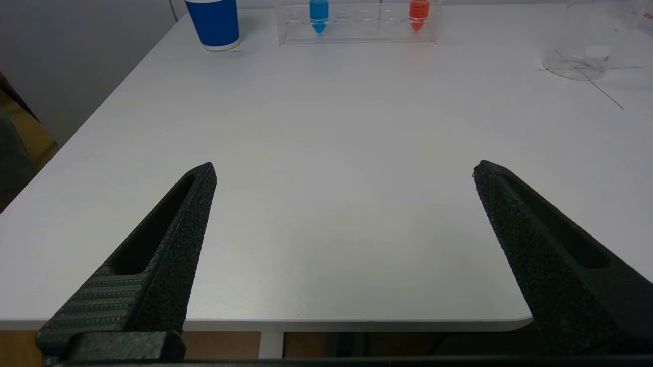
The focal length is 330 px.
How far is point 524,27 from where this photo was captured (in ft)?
1.745

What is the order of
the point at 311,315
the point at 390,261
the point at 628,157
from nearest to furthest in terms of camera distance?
the point at 311,315 < the point at 390,261 < the point at 628,157

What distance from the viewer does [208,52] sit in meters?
0.498

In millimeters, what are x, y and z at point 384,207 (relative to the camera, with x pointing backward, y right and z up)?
(-280, 52, -22)

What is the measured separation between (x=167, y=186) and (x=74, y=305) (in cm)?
25.7

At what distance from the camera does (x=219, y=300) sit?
225 millimetres

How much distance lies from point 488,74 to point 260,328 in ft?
1.351

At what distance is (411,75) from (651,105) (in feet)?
0.886

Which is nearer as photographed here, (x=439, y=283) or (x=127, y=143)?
(x=439, y=283)

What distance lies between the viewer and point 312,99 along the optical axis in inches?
15.79

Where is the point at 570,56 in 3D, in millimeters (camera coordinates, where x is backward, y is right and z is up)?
(-423, 321, 161)

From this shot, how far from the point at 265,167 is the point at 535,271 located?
0.262 m

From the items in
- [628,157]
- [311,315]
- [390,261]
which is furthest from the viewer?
[628,157]

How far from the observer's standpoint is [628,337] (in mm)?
61

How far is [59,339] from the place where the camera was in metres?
0.061

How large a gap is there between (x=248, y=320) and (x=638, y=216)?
318 mm

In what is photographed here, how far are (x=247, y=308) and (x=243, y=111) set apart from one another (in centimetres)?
24.0

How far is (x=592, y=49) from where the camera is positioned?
40.5 cm

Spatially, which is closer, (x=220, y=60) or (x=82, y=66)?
(x=220, y=60)

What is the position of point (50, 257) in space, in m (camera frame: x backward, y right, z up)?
(-0.253, -0.212, -0.059)

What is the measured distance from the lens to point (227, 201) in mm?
291

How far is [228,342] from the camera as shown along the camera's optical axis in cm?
23.9

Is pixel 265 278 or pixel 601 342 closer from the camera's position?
pixel 601 342
